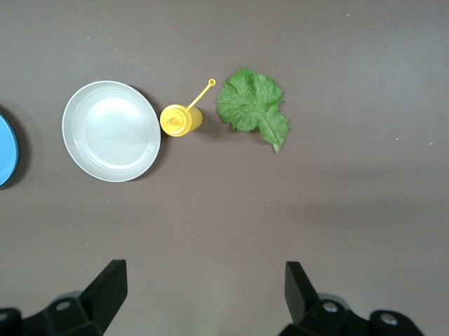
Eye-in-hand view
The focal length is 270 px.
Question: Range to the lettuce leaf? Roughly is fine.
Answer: approximately 51 cm

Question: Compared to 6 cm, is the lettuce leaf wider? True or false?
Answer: true

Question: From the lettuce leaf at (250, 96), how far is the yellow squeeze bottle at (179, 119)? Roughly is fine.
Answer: approximately 18 cm

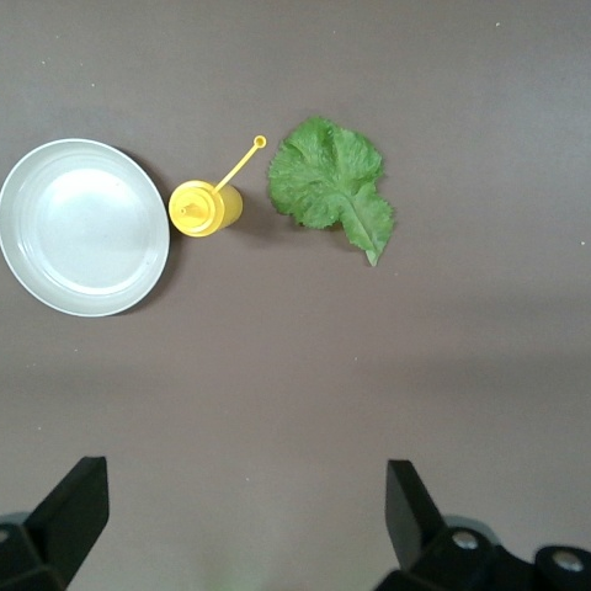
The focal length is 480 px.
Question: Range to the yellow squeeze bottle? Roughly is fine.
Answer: approximately 39 cm

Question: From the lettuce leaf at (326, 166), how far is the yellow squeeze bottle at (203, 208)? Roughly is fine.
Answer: approximately 18 cm

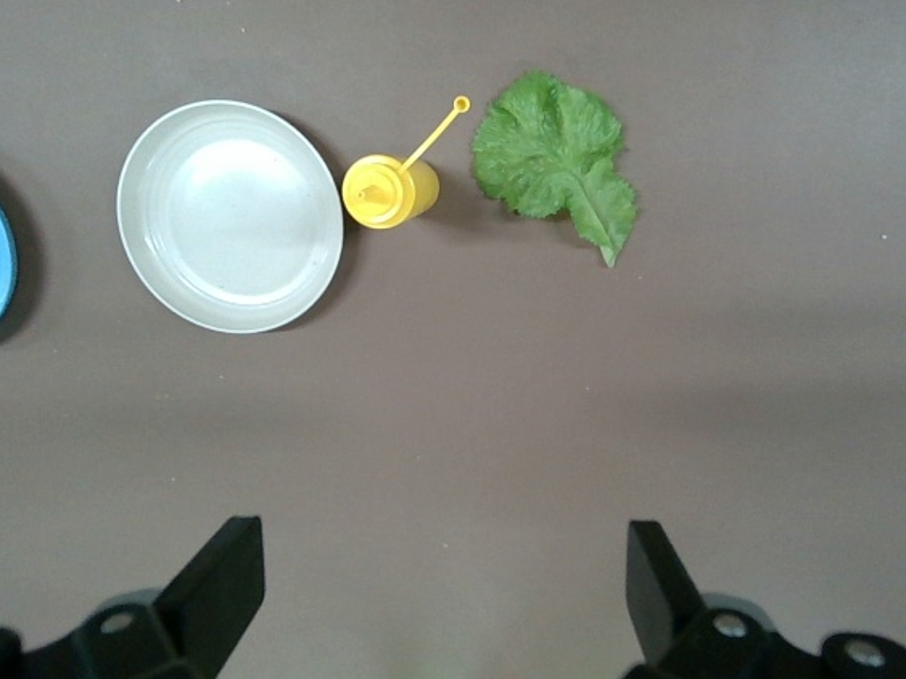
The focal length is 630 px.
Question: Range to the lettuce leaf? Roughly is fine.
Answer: approximately 51 cm

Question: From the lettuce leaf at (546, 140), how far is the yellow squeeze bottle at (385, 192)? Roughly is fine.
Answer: approximately 18 cm

